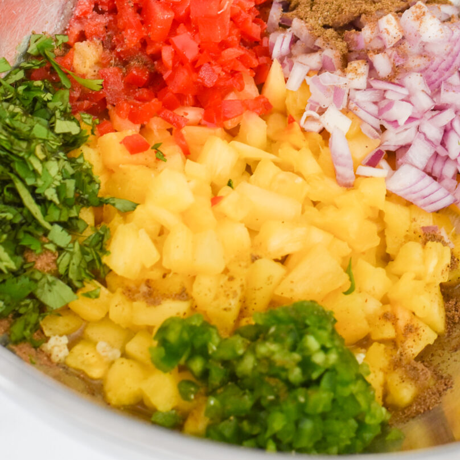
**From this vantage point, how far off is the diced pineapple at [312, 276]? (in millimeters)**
218 mm

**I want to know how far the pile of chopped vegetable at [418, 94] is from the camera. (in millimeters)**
249 mm

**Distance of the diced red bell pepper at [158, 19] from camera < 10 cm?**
Nope

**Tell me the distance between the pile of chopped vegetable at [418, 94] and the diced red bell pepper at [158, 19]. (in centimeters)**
8.6 cm

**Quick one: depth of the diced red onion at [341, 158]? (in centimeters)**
24.4 cm

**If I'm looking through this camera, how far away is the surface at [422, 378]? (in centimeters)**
22.1 cm

